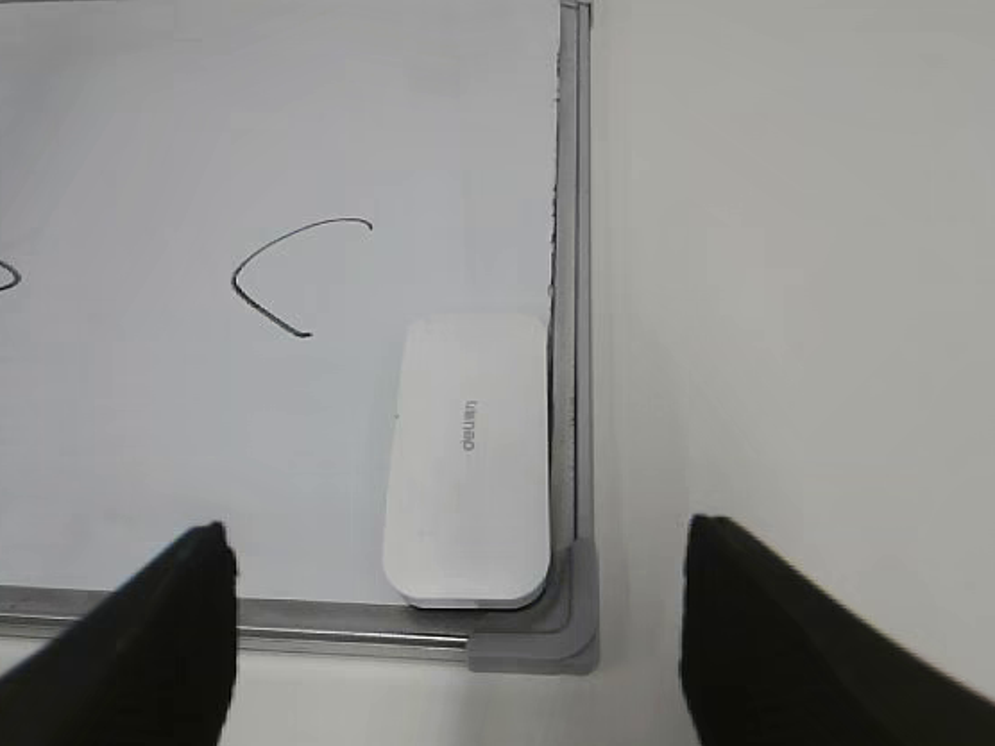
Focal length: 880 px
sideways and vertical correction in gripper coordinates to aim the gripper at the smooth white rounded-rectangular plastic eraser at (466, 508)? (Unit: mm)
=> right: 7, down: 100
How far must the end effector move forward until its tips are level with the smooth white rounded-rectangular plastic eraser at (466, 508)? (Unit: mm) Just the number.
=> 180
